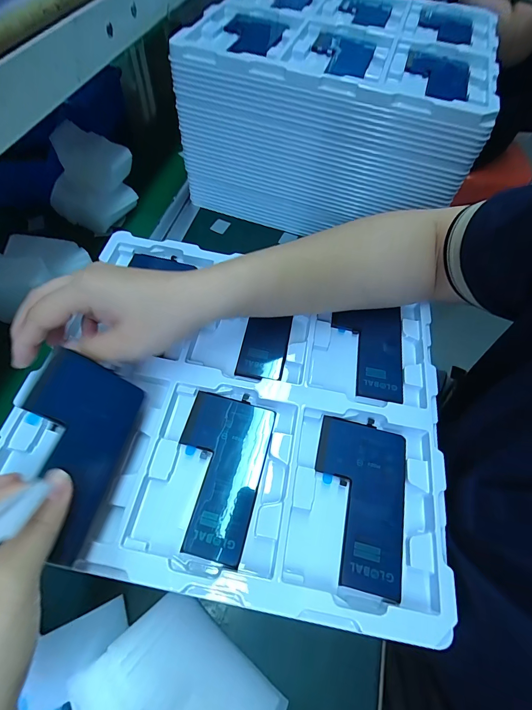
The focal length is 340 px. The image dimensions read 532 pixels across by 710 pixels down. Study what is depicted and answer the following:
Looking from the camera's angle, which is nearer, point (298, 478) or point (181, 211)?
point (298, 478)

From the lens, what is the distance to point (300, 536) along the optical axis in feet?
0.773

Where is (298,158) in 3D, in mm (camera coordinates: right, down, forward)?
(36, -223, 392)

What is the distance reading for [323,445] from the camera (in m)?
0.264

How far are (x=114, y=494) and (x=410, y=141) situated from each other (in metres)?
0.402

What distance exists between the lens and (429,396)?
28.5cm

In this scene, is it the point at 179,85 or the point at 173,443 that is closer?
the point at 173,443

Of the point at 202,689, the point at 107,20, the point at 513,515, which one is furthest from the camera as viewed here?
the point at 107,20

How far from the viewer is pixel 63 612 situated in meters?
0.222

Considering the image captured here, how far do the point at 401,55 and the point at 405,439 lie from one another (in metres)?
0.410

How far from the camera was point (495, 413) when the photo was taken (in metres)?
0.238

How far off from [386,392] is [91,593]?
0.262m

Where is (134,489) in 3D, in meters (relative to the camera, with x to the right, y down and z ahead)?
(-0.090, 0.092, 0.236)

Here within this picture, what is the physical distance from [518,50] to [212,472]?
98.5cm

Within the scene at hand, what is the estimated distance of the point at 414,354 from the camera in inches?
12.27

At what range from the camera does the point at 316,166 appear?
393 mm

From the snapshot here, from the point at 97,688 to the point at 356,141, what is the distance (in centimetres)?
48.2

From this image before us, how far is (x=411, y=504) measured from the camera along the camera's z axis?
250 mm

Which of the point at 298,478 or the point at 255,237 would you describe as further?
the point at 255,237

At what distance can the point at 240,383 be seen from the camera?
277 millimetres

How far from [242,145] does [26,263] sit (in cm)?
26.6

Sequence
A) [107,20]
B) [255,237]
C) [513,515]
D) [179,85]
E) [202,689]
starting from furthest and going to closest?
[255,237] > [179,85] > [107,20] > [202,689] > [513,515]

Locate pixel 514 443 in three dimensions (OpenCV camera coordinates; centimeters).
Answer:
(15.2, 5.4, 21.1)
